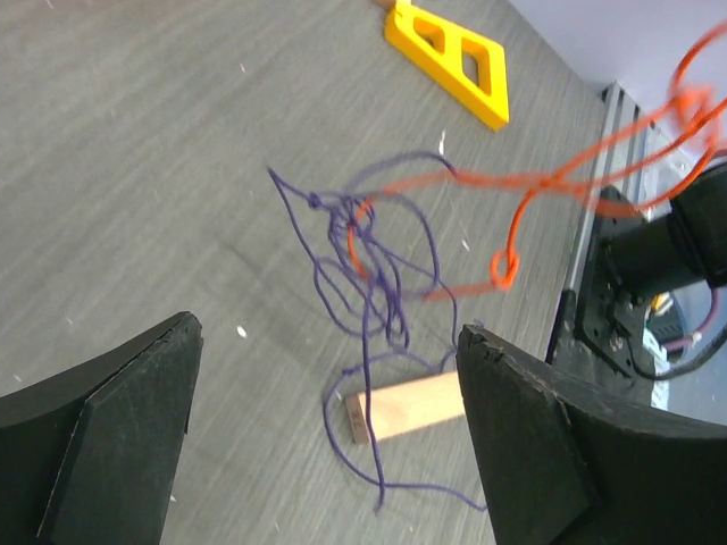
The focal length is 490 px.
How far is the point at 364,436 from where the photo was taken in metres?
0.25

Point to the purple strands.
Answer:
(370, 267)

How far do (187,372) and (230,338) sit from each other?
10.7 centimetres

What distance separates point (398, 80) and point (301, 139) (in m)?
0.12

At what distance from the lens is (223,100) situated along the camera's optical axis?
0.29 m

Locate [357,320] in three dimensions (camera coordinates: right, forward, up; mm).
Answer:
(-4, 286, -28)

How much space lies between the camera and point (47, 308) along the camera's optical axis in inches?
7.88

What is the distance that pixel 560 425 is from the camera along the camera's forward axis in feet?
0.27

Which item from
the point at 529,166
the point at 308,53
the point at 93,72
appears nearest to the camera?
the point at 93,72

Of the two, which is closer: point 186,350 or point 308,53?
point 186,350

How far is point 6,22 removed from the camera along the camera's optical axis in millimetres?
236

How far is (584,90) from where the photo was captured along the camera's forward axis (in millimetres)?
581

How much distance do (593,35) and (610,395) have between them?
0.65m

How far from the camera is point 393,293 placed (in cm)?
30.8

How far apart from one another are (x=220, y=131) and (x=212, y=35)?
73mm

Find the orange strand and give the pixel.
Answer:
(561, 183)

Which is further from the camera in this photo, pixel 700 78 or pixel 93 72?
pixel 700 78

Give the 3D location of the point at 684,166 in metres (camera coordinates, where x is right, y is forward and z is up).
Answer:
(0.414, 0.651, 0.137)

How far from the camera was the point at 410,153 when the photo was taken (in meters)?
0.37
